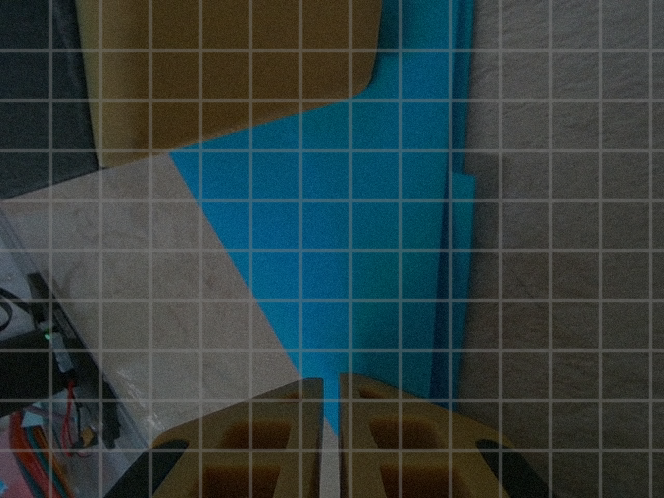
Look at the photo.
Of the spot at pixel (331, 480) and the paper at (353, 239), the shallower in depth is the paper at (353, 239).
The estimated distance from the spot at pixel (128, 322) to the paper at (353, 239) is 20 cm.
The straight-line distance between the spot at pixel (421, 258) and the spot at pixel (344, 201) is 2 cm.
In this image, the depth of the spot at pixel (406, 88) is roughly 7 cm.
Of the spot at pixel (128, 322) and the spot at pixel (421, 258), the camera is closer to the spot at pixel (421, 258).
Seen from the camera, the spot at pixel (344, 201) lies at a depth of 8 cm.
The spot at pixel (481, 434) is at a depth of 6 cm.
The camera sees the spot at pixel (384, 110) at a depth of 7 cm.
